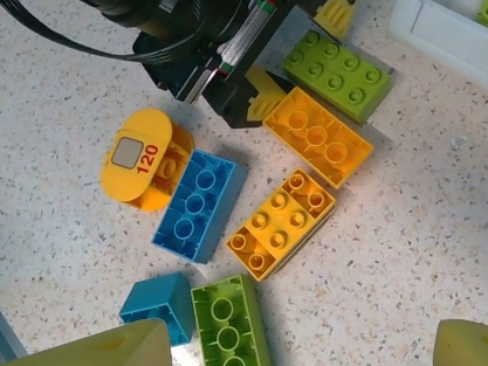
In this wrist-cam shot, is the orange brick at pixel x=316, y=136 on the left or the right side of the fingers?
Right.
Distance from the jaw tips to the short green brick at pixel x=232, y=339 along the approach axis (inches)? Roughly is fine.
~5 in.
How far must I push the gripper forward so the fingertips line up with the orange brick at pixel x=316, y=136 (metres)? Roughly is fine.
~0.19 m.
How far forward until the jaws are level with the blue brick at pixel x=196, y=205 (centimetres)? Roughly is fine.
~18 cm.
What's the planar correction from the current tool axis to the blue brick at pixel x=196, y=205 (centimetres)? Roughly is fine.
6 cm left, then 7 cm down.
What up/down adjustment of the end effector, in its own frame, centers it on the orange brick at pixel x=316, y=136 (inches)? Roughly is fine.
1 in down.
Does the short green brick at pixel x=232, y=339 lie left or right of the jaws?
Left.
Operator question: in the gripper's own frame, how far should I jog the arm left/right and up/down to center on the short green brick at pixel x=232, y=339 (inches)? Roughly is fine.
1 in left, then 5 in down.
